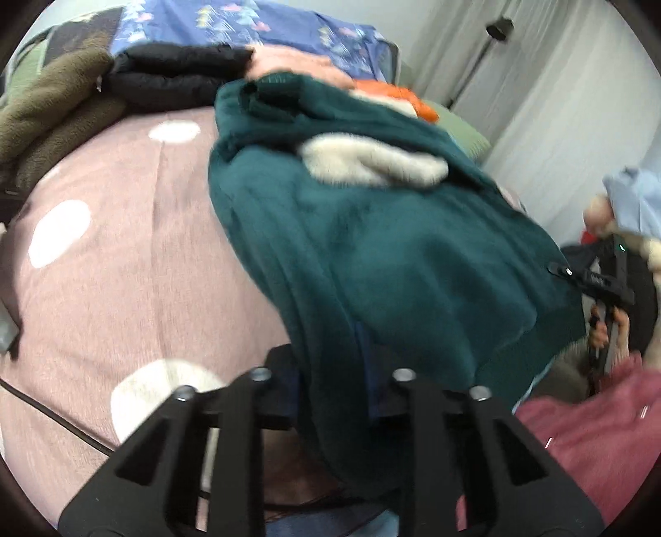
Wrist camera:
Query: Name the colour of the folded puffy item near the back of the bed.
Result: Black
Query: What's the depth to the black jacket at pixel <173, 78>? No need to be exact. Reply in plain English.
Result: Depth: 226 mm.
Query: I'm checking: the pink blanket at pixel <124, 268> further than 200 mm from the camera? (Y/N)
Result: N
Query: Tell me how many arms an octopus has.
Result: An octopus has eight arms.
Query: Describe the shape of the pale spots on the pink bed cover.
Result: The pale spots are round.
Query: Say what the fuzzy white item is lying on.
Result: The fuzzy white item is lying on a large piece of dark teal fabric.
